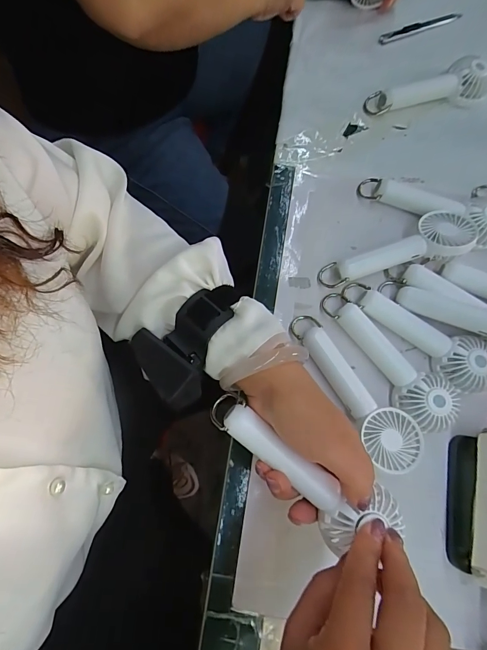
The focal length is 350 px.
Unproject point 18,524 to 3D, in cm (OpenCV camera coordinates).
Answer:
(-12.1, 10.7, 17.9)

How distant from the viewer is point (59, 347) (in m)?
0.19

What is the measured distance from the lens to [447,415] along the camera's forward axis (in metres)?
0.35

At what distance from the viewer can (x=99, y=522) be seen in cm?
29.8

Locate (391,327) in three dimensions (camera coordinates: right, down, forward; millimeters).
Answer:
(152, 3, 378)

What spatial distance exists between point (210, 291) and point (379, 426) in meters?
0.20

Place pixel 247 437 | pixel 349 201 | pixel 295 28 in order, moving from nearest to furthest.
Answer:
pixel 247 437 < pixel 349 201 < pixel 295 28

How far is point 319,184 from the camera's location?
0.42 m

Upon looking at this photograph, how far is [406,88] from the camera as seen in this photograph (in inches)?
18.05

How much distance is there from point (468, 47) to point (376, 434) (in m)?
0.55

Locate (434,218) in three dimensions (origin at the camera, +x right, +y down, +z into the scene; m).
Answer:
(0.206, -0.115, 0.401)

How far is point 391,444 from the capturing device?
1.077 feet

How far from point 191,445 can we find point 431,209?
2.898 feet

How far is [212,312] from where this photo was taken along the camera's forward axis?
0.26m

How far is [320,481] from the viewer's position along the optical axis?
0.26 meters

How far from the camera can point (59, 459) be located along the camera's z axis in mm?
207

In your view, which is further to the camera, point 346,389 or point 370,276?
point 370,276

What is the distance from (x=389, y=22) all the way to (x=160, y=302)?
0.52 m

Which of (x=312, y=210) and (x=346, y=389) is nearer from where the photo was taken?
(x=346, y=389)

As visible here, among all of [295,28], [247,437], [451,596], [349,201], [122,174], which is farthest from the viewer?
[295,28]

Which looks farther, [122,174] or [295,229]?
[295,229]

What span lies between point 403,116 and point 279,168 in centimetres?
18.0

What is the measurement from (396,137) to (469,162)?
0.298 ft
